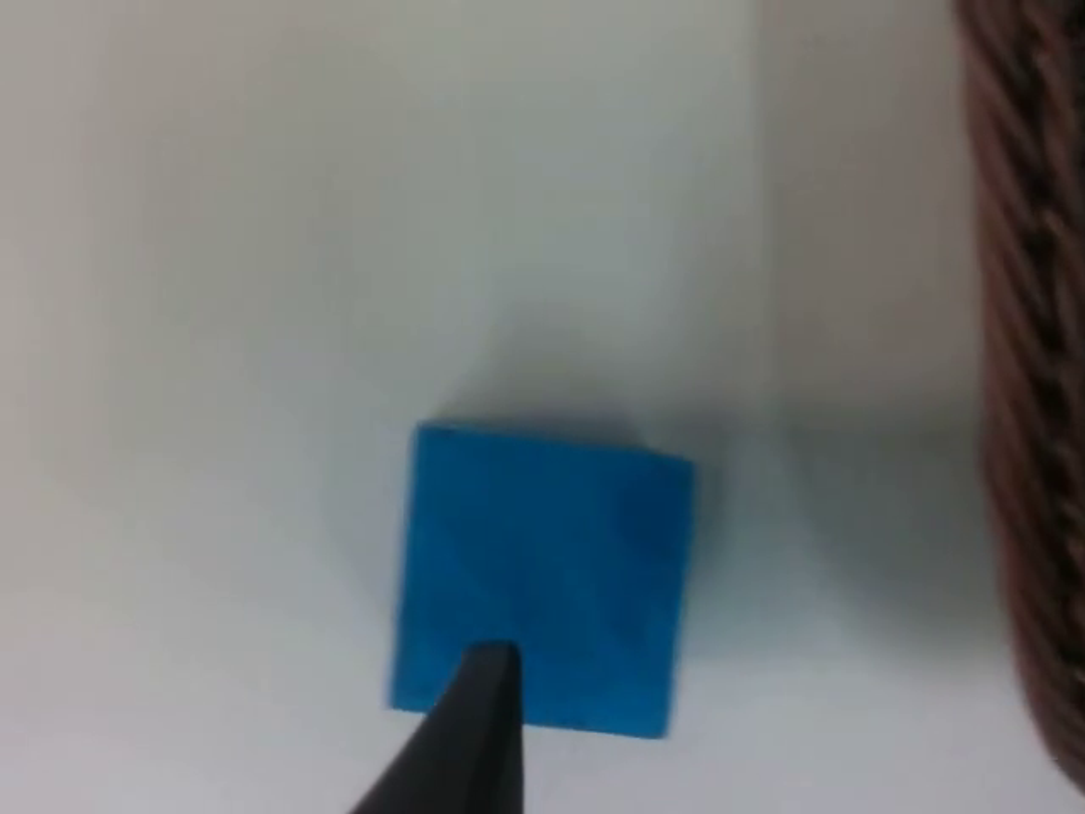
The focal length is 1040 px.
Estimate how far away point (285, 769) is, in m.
0.225
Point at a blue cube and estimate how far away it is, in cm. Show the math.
Pixel: (543, 579)
Edges: (526, 721), (558, 438)
Apparent span = √((558 − 526)² + (721 − 438)²) = 285 px
Real span ≈ 4.9 cm
Distance = focal length × real span ÷ apparent span = 1040 × 4.9 ÷ 285 = 17.9 cm
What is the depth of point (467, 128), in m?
0.226
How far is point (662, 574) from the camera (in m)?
0.180
